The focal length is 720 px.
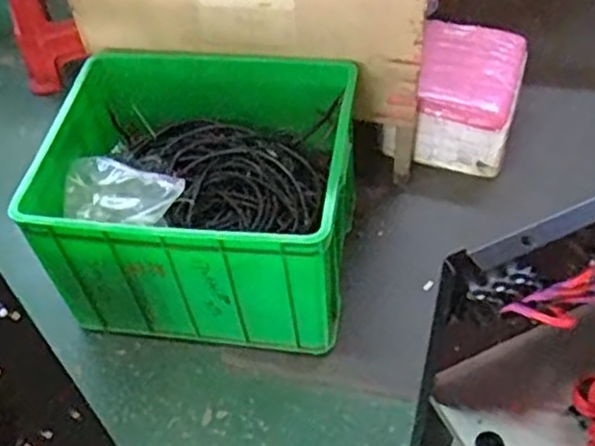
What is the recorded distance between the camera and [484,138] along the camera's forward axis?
1880 mm

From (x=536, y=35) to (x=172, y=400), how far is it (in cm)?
178.5

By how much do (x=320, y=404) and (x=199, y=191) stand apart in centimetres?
52.4

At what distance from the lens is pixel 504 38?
2.08m

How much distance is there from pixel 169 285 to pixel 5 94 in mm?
1133

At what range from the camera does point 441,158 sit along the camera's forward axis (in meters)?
1.91

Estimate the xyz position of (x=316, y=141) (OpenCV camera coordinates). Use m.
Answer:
(0.045, -0.192, 1.705)

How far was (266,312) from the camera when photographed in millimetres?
1447

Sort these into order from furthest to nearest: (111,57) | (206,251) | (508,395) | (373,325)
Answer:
(373,325), (111,57), (206,251), (508,395)

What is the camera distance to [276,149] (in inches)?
65.10

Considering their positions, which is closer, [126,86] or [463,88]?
[126,86]

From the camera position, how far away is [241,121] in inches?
66.64

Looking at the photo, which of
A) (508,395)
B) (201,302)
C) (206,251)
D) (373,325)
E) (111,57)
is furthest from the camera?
(373,325)

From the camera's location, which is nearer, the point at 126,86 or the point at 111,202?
the point at 111,202

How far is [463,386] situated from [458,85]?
110.7 centimetres

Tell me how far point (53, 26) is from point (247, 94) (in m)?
0.73

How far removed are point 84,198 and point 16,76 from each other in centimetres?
100.9

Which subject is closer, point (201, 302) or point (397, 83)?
point (201, 302)

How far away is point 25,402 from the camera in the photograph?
1010mm

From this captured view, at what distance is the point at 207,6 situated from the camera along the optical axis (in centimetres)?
147.5

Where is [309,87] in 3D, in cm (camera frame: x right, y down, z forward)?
(2.8, -30.4, 162.1)

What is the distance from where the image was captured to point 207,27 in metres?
1.53

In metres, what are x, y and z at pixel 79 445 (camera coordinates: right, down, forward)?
(-0.347, 0.354, 1.132)
